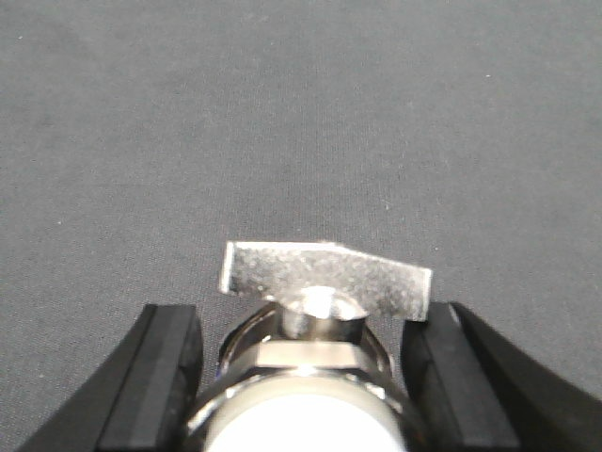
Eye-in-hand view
From the lens, the surface at column 111, row 43 is about 484mm away.
From the lens, the surface at column 49, row 439 is about 70mm away.
From the lens, the surface at column 135, row 155 is about 403mm away.
